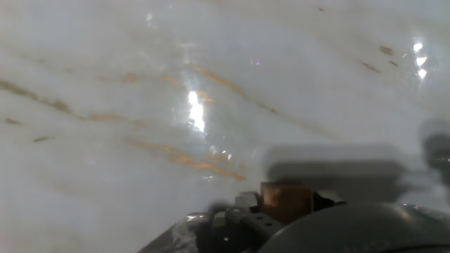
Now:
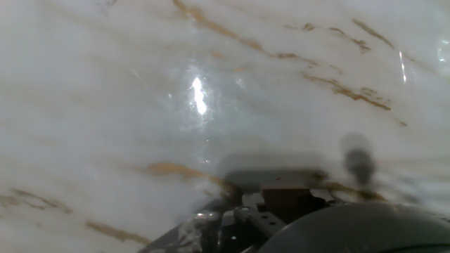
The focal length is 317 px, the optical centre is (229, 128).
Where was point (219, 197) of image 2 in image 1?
out of view
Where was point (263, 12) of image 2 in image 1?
[70, 63]
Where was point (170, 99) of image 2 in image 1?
out of view
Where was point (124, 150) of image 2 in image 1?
out of view
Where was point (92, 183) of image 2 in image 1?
out of view
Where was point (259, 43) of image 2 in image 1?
[67, 104]
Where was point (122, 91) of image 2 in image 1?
out of view
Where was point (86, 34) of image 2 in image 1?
out of view
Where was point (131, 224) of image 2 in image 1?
out of view
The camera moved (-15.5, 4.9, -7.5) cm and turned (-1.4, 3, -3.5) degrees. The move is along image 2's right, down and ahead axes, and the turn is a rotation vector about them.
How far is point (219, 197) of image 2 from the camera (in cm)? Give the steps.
Same point in image 1: out of view, so can't triangulate
Estimated depth ≈ 29.4 cm
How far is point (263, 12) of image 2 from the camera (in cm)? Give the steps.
Same point in image 1: (70, 63)
Lens distortion: small
With the camera's turn undone = (70, 63) rotated by (1.4, -3, 3.5) degrees = (52, 42)
Shift in x = 52 − 263 = -211 px
Pixels from centre = 52 − 229 = -177 px
Depth = (focal length × move right − pixels from centre × move ahead) ÷ shift = (317 × (-15.5) − (-177) × (-7.5)) ÷ (-211) = (-4913.5 − 1327.5) ÷ (-211) = -6241 ÷ (-211) = 29.6 cm
